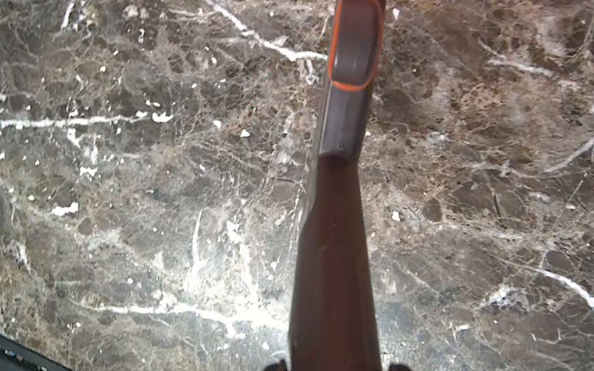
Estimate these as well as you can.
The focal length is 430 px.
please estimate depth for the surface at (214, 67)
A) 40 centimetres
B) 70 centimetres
A) 40 centimetres

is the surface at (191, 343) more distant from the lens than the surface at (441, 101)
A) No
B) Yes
B) Yes

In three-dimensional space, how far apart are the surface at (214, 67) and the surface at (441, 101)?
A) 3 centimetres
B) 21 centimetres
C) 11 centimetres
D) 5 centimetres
B) 21 centimetres

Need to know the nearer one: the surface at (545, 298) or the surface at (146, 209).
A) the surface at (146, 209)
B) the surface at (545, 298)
B) the surface at (545, 298)

